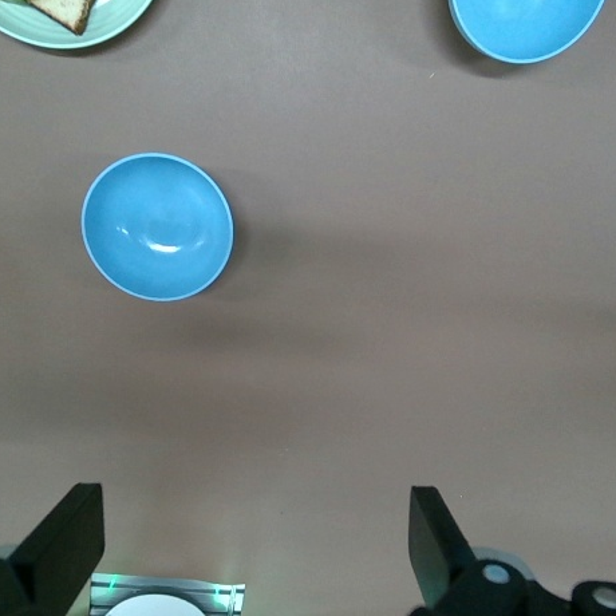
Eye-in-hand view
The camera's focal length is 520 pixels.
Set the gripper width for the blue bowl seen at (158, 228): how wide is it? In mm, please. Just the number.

133

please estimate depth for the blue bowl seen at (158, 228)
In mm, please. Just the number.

498

